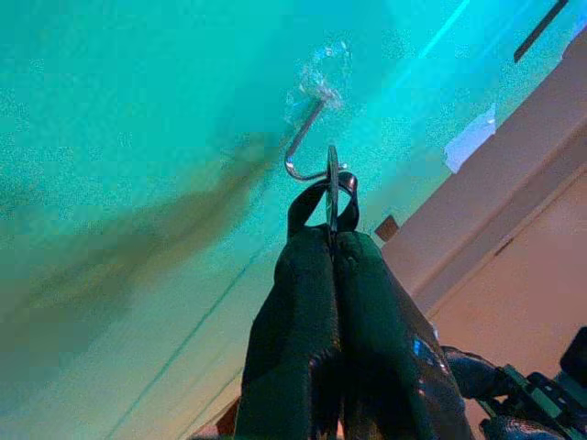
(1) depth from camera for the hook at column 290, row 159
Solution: 11.0 cm.
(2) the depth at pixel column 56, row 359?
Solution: 10.7 cm.
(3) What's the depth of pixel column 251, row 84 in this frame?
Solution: 8.1 cm.
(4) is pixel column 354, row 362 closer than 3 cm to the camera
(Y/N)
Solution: N.
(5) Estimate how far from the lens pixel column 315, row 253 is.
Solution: 8.3 cm.
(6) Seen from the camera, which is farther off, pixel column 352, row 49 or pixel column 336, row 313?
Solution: Pixel column 352, row 49.
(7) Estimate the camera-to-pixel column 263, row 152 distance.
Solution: 9.9 cm.
